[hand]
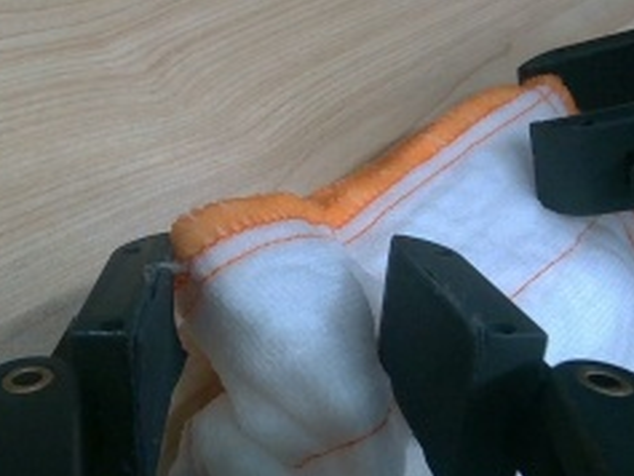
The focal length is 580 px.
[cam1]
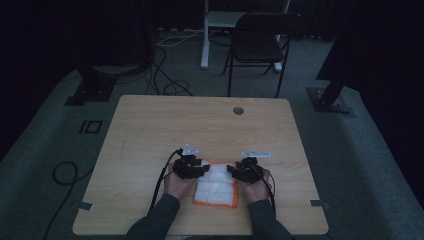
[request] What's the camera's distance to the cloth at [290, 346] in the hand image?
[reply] Somewhere near 8.8 centimeters.
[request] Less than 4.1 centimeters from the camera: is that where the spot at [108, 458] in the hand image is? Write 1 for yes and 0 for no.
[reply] 0
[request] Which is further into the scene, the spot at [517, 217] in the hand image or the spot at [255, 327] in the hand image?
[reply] The spot at [517, 217] in the hand image, by depth.
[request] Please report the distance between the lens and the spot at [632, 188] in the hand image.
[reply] Around 12.9 centimeters.
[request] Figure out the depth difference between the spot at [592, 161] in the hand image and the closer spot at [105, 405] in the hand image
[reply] The gap is 6.0 centimeters.
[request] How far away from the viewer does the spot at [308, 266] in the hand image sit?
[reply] 9.6 centimeters from the camera.
